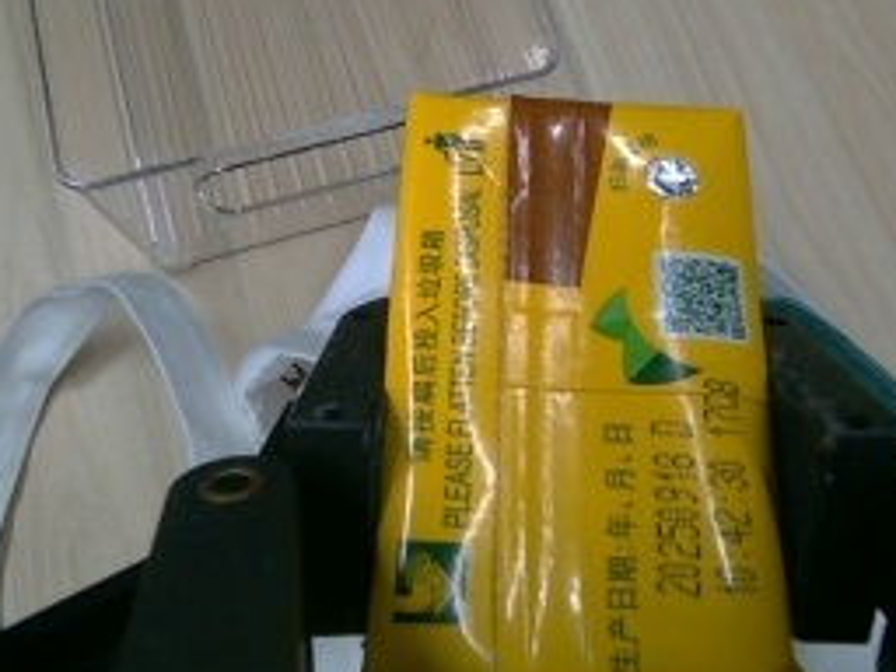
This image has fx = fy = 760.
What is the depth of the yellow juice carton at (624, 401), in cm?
7.7
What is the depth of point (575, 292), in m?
0.079
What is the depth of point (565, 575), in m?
0.072
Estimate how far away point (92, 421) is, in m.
0.270
